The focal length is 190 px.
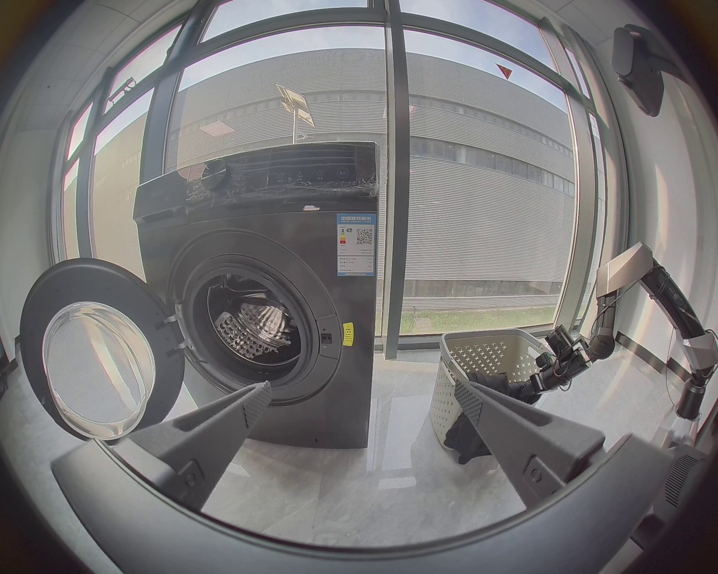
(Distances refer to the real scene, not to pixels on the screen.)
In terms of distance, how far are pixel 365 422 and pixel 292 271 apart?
1.506ft

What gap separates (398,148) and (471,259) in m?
0.72

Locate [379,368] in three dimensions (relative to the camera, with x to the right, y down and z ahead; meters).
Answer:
(0.112, 0.425, 0.965)

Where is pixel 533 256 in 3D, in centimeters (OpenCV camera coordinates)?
(117.4, -20.4, 101.8)

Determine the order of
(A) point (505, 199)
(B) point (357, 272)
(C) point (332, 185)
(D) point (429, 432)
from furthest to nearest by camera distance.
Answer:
(A) point (505, 199), (D) point (429, 432), (B) point (357, 272), (C) point (332, 185)

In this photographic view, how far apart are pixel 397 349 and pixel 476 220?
2.766 feet

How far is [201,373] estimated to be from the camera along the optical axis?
43.4 centimetres

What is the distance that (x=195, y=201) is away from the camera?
0.946ft

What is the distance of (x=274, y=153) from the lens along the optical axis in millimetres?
284

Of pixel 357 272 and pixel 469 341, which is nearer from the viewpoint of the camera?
pixel 357 272

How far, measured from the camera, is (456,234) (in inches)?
38.28

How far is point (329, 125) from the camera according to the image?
79.6 cm

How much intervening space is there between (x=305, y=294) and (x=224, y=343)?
0.34 meters

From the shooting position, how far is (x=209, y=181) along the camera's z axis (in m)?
0.28

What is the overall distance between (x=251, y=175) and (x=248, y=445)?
81.5 centimetres

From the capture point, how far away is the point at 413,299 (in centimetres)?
108.5

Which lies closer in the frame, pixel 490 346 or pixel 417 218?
pixel 490 346

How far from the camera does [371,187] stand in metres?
0.29

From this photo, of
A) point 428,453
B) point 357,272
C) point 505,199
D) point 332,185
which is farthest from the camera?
point 505,199

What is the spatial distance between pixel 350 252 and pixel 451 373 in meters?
0.44

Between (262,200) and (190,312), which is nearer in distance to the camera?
(262,200)

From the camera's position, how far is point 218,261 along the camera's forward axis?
0.34 m

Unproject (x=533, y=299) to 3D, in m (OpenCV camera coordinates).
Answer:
(1.280, 0.090, 1.117)
